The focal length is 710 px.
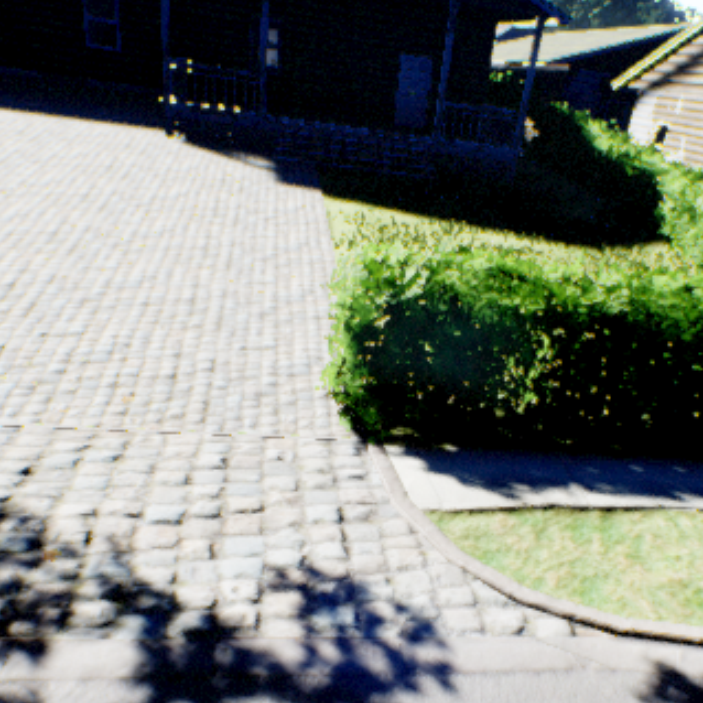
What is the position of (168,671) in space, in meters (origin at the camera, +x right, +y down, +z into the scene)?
(-1.24, 2.18, 4.62)

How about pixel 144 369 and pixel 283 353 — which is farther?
pixel 283 353

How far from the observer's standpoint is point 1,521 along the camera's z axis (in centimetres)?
602

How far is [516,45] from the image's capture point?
46.2m

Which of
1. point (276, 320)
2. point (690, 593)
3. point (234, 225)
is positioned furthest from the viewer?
point (234, 225)

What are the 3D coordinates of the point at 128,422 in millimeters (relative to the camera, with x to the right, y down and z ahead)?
(-2424, 841, 8033)

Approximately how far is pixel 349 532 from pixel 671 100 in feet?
77.9

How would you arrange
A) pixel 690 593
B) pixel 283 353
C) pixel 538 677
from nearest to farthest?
pixel 538 677, pixel 690 593, pixel 283 353

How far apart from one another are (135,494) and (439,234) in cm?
1127

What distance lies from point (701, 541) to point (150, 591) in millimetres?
5192

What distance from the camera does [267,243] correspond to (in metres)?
14.2

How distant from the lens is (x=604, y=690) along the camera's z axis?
469 cm

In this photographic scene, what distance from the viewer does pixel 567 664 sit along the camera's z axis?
4.92m

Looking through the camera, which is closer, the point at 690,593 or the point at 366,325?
the point at 690,593

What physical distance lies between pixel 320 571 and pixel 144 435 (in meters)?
2.99

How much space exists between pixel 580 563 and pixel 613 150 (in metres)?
20.1

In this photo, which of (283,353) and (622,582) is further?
(283,353)

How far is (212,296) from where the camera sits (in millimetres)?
11550

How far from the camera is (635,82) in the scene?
90.4 feet

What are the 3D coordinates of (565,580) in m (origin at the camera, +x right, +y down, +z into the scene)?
(1.87, 2.01, 5.78)

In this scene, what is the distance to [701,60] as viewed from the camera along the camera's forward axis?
76.2 feet

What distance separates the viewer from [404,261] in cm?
813

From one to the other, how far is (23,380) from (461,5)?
58.2 feet
